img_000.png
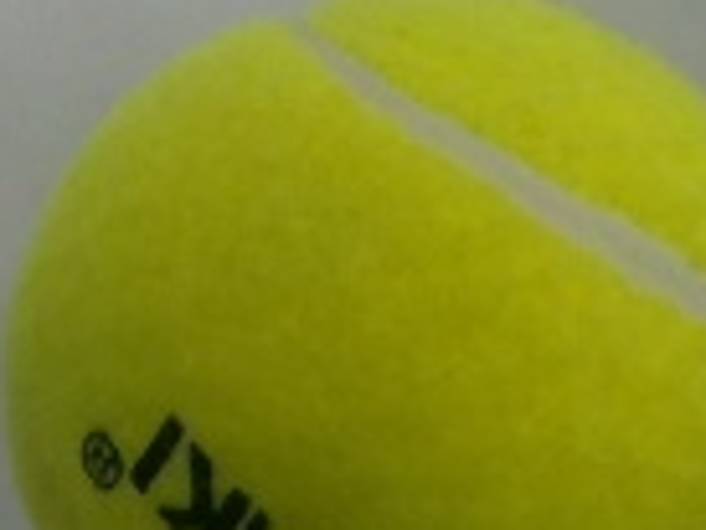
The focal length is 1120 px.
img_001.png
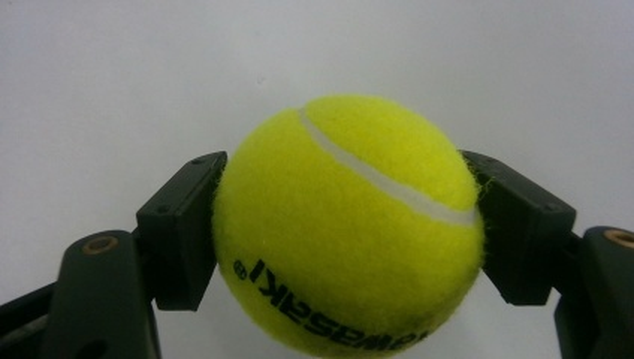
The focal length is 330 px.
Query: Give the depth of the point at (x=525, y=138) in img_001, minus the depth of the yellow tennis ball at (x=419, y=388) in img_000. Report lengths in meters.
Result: 0.095m
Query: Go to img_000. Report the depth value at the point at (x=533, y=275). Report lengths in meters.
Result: approx. 0.068m
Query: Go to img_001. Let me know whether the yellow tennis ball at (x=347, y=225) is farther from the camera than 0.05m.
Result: yes
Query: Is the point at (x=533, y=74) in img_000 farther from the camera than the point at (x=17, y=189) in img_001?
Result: no
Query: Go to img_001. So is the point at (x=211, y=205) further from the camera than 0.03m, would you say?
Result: yes
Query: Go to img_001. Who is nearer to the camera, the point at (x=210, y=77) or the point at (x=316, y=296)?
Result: the point at (x=316, y=296)
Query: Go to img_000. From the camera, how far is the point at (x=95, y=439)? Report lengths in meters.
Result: approx. 0.073m
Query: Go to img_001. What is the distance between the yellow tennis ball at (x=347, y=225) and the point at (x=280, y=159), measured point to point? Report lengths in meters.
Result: approx. 0.021m
